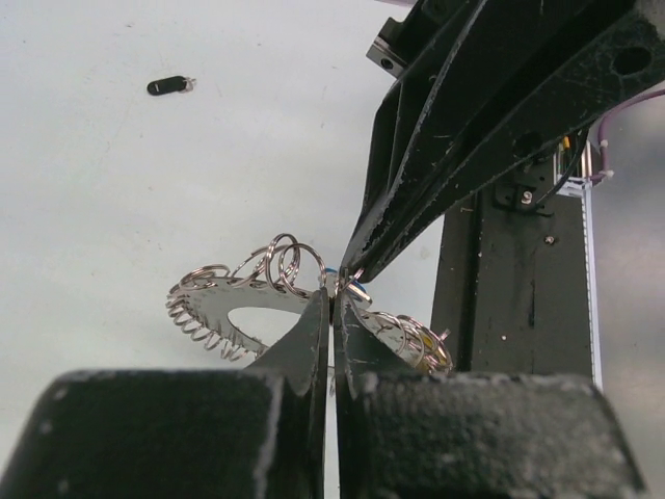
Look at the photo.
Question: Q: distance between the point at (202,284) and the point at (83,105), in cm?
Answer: 43.3

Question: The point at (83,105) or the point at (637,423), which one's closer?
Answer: point at (637,423)

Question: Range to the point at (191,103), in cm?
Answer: 50.4

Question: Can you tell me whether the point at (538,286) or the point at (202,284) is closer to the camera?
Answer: point at (202,284)

